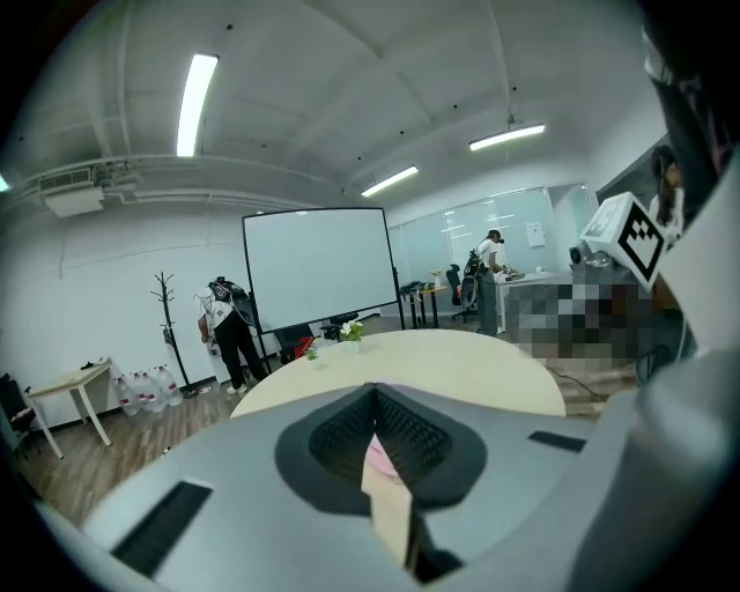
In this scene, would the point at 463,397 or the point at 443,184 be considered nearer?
the point at 463,397

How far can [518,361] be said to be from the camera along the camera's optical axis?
42.9 cm

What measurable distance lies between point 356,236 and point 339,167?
3.140m

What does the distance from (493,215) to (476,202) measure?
427 millimetres

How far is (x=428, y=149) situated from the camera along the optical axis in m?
2.888

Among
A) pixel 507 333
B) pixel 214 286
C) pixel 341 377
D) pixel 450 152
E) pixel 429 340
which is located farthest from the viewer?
pixel 450 152

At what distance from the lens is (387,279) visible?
1.566 metres

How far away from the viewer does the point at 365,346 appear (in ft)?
2.847

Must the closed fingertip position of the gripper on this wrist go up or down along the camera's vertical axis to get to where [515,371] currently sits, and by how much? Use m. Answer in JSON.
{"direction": "down", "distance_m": 0.153}

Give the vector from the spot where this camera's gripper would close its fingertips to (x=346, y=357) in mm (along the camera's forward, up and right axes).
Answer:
(647, -214, -120)

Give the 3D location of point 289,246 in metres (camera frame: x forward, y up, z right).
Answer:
(1.219, 0.391, -0.615)

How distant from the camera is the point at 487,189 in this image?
282.3 cm

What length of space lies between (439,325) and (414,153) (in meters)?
3.635

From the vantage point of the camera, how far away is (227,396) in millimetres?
1667

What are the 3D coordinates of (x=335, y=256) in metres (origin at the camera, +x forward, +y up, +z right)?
(1.368, 0.343, -0.284)

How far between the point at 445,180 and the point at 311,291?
12.704ft

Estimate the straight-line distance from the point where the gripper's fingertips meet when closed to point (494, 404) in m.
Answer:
0.377

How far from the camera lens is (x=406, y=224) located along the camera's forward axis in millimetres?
4068

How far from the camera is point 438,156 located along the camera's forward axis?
3.105 metres

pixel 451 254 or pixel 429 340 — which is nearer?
pixel 429 340

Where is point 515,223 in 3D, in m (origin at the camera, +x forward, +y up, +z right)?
(2.654, 1.449, 2.778)

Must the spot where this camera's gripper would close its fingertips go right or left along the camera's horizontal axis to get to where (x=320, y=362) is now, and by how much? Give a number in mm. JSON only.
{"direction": "left", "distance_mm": 231}

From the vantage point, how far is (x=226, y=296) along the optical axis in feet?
5.205

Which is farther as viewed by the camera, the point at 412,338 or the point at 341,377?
the point at 412,338

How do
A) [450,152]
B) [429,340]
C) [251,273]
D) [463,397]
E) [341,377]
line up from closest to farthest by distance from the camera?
[463,397], [341,377], [429,340], [251,273], [450,152]

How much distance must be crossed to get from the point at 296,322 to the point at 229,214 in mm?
2792

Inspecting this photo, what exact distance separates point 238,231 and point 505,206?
5019 millimetres
